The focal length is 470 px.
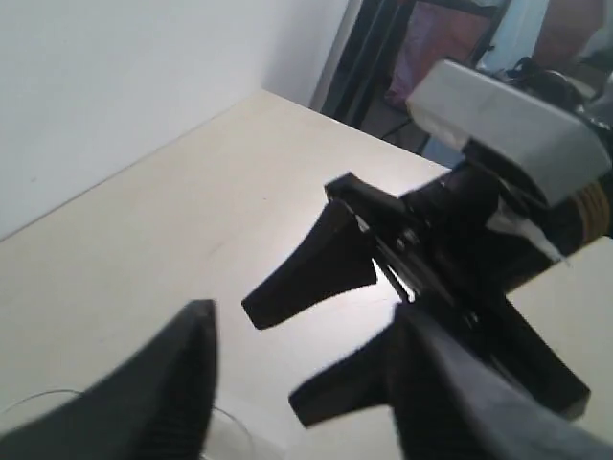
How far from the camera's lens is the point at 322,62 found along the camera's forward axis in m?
1.30

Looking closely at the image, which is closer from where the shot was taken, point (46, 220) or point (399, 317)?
point (399, 317)

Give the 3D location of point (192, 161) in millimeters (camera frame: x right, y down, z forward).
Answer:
(-137, -58, 577)

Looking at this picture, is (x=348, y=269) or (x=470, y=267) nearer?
(x=470, y=267)

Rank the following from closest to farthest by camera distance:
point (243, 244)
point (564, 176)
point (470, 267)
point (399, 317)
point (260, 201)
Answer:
1. point (399, 317)
2. point (564, 176)
3. point (470, 267)
4. point (243, 244)
5. point (260, 201)

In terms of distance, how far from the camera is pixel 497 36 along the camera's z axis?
2.10m

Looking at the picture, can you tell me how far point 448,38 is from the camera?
3.28 metres

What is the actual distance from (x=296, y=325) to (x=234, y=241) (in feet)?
0.38

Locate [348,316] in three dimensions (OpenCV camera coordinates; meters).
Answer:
(0.040, 0.100, 0.436)

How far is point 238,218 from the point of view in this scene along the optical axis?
20.06 inches

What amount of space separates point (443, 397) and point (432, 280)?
126 millimetres

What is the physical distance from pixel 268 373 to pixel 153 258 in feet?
0.48

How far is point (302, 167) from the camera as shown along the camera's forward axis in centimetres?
66.1

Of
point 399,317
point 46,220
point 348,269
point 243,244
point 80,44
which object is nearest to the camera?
point 399,317

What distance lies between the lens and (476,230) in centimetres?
20.0

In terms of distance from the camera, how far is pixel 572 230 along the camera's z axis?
18.8 centimetres

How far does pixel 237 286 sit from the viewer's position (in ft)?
1.39

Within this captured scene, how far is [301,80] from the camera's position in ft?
3.76

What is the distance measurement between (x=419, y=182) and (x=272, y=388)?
0.49m

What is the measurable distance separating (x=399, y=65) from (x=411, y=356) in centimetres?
356.6

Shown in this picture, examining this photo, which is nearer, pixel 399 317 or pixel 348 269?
pixel 399 317

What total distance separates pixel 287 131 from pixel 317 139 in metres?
0.05

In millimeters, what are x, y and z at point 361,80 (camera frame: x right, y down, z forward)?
(283, -645, 2367)
